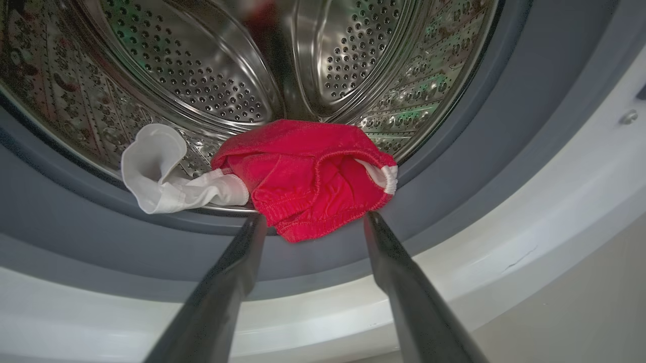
Depth to the point at (276, 189), please. (Unit: centimeters) Leave out the unit. -> 20.9
How much is the distance from the point at (595, 209) to the point at (276, 189) in centimeters? Leave out the unit. -> 22.9
How far back from the lens is the point at (595, 209) in centimeters? Leave out the unit. -> 15.5
